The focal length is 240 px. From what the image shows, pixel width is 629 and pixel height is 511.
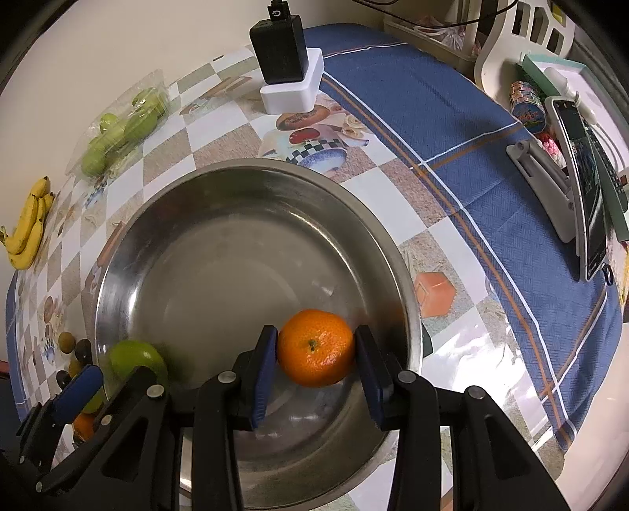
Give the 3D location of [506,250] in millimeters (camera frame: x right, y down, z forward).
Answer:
(147, -15, 140)

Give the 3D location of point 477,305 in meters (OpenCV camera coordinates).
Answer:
(0.110, 0.023, 0.133)

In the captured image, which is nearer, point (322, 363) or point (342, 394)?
point (322, 363)

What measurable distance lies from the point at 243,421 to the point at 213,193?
0.499 feet

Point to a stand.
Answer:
[545,189]

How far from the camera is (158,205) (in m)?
0.15

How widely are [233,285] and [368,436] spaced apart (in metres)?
0.13

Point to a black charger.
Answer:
[280, 49]

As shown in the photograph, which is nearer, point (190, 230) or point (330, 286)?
point (330, 286)

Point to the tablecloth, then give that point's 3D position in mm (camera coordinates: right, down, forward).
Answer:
(452,130), at (134, -135, 175)

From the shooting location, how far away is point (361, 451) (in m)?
0.10

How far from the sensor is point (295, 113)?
202mm

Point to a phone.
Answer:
(586,185)

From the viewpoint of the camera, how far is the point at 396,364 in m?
0.09

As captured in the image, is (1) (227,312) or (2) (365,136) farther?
(2) (365,136)

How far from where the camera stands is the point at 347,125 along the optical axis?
18.6 centimetres

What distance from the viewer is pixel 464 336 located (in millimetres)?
129

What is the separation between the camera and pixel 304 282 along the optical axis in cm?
15.3

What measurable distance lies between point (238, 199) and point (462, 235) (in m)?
0.16

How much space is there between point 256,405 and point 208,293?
0.11 meters

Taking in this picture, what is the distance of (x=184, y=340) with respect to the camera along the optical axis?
6.01 inches
